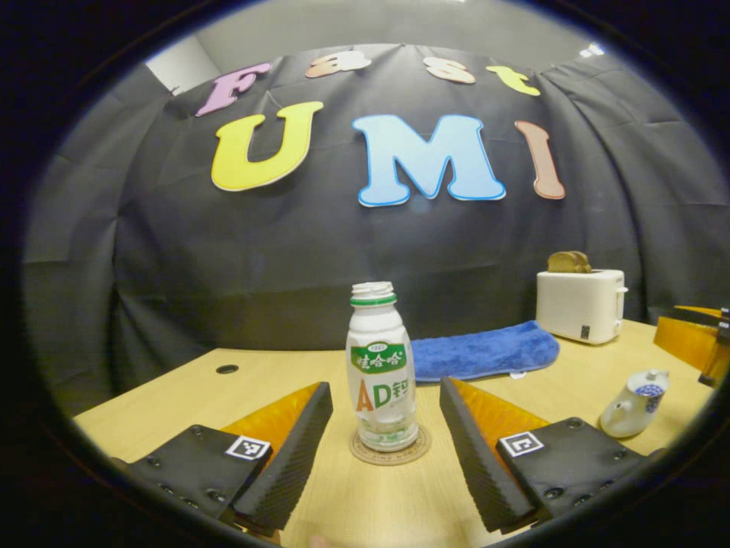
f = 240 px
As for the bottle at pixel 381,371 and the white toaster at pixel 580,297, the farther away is the white toaster.
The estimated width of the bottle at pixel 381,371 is 6 centimetres.
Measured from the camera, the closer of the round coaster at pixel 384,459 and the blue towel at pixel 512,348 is the round coaster.
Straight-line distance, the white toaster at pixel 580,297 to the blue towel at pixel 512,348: 22 centimetres.
